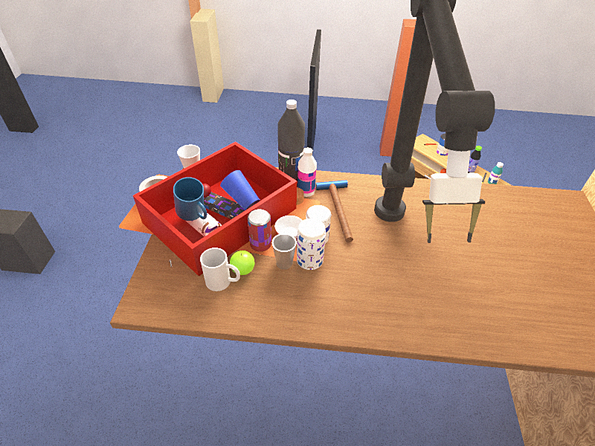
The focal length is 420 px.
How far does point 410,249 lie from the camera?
51.13 inches

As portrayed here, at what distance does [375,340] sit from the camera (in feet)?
3.55

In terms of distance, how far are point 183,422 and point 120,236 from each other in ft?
4.00

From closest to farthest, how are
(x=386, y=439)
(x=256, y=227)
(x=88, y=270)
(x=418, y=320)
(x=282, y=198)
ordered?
(x=418, y=320)
(x=256, y=227)
(x=282, y=198)
(x=386, y=439)
(x=88, y=270)

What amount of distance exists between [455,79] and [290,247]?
631mm

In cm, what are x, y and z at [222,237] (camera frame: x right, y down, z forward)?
(-21.4, 4.1, 119.7)

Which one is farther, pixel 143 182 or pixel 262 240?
pixel 143 182

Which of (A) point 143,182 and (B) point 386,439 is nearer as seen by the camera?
(A) point 143,182

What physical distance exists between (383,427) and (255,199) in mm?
1173

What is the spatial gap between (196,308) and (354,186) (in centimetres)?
69.8

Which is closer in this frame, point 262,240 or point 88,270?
point 262,240

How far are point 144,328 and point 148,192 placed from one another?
1.371ft

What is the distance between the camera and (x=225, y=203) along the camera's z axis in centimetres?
137.1

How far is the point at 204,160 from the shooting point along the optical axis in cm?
139.8

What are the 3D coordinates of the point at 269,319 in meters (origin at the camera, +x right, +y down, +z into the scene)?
(-0.074, 0.255, 1.118)

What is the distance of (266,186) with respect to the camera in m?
1.46

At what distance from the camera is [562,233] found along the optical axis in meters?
1.36

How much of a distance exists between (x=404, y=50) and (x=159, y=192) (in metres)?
1.92

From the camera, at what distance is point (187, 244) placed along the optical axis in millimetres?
1137

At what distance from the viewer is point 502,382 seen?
194.6cm

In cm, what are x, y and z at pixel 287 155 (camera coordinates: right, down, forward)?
(-3.3, -22.1, 139.0)

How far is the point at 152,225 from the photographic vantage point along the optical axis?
1.29m

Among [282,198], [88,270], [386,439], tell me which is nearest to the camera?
[282,198]
